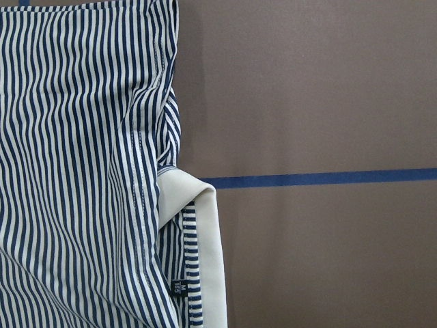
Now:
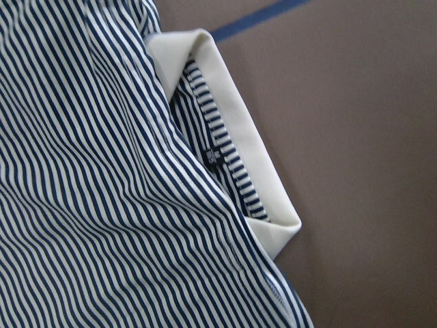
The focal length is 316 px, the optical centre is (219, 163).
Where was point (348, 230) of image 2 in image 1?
out of view
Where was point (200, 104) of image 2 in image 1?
[185, 241]
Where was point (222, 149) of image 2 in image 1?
[189, 286]
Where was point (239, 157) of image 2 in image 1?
[200, 297]
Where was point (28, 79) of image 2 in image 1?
[49, 162]
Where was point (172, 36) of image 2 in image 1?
[183, 178]
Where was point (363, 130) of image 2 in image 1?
[311, 310]
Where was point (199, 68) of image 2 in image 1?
[195, 211]
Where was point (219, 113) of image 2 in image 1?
[198, 255]
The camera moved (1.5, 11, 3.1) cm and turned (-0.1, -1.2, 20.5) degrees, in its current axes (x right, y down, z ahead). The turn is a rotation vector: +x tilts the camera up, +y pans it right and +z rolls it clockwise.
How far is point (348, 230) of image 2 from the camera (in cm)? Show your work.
Same point in image 1: out of view, so can't triangulate
Depth by eye ≈ 23.1 cm
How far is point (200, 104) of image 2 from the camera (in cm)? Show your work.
Same point in image 1: (185, 241)
Lens distortion: small
With the camera's turn undone = (185, 241) rotated by (0.1, 1.2, -20.5) degrees = (221, 246)
Shift in y = 246 − 104 = 142 px
Pixels from centre = 246 − 163 = 83 px
Depth = (focal length × move down − pixels from centre × move ahead) / shift = (316 × 11 − 83 × 3.1) / 142 = (3476 − 257.3) / 142 = 3218.7 / 142 = 22.7 cm
